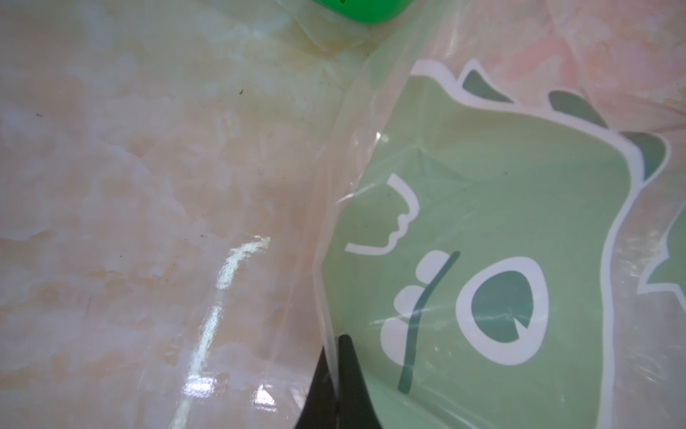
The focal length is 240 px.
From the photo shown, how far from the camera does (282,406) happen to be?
0.129 metres

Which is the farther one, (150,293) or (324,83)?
(324,83)

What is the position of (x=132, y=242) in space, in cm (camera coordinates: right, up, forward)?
(-10.4, -1.5, 12.0)

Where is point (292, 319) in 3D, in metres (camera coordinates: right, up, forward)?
(-0.026, -0.056, 0.133)

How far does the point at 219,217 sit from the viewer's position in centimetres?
12.9

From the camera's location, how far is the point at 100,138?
12.0 centimetres

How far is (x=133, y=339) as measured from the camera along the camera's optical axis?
117 millimetres

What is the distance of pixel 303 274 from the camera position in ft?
0.445

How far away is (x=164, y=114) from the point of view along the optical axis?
4.98 inches

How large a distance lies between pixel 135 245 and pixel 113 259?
1.1 centimetres

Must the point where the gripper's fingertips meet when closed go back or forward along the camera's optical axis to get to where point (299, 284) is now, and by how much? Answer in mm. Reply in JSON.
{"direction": "forward", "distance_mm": 40}

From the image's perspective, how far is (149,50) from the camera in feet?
0.417

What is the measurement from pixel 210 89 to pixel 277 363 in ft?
0.475

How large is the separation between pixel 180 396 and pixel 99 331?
49 millimetres

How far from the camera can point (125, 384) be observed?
116 mm

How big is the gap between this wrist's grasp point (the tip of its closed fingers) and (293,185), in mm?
82

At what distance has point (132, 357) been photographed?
117mm

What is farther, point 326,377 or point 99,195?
point 99,195

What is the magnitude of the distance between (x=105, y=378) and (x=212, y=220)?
0.276 ft

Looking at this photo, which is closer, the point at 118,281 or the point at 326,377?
the point at 326,377

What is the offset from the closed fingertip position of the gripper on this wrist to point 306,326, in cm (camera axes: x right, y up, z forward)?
(-1.9, -1.0, 3.9)

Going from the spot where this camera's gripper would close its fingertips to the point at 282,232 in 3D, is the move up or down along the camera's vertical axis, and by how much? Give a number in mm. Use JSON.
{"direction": "up", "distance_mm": 39}

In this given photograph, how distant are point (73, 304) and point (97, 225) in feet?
0.118

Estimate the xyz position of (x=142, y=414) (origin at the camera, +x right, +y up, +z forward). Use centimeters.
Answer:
(-9.7, -9.3, 11.6)

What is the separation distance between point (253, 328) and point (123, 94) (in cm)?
13.2
